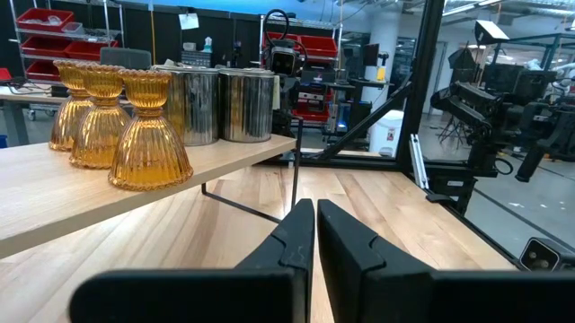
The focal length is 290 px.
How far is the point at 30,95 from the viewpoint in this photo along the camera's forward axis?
2083 millimetres

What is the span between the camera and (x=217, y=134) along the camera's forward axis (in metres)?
0.399

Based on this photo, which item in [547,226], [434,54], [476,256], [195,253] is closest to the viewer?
[195,253]

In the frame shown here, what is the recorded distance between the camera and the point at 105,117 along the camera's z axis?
0.269 meters

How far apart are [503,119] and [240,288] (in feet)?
3.209

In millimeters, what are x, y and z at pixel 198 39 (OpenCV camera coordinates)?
(-1016, -1390, 3203)

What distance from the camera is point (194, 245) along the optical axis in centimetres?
40.1

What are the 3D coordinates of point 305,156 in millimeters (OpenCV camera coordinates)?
(41, -21, 792)

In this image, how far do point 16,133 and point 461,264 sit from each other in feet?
9.921

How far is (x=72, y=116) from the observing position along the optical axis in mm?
300

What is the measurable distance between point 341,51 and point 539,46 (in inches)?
88.12

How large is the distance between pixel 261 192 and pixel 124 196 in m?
0.380

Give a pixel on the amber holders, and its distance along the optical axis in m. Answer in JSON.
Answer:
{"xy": [148, 135], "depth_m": 0.233}

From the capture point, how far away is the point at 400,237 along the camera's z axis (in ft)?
1.546

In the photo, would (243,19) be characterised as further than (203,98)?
Yes

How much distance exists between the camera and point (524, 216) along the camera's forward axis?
2.563 m

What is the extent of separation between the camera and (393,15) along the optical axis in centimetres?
371.3

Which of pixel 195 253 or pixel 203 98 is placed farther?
pixel 195 253
